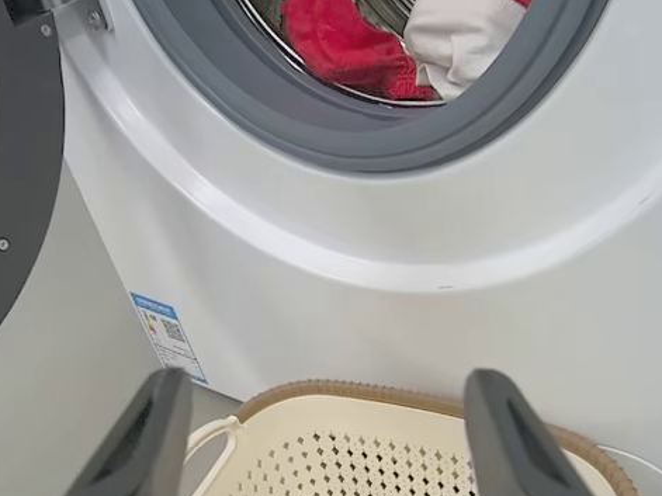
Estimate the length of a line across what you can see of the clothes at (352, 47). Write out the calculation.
Actual size ≈ 5.1 cm
Edges: (320, 78), (375, 26)
Apparent size = √((375 - 320)² + (78 - 26)²) = 76 px
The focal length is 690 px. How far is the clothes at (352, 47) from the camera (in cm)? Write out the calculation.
Distance from the camera = focal length × actual size / apparent size = 690 × 5.1 / 76 = 46.3 cm
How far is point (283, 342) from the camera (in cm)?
57.5
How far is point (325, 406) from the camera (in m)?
0.526
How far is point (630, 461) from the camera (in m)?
0.425
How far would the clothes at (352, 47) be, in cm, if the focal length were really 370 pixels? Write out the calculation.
Distance from the camera = focal length × actual size / apparent size = 370 × 5.1 / 76 = 24.8 cm
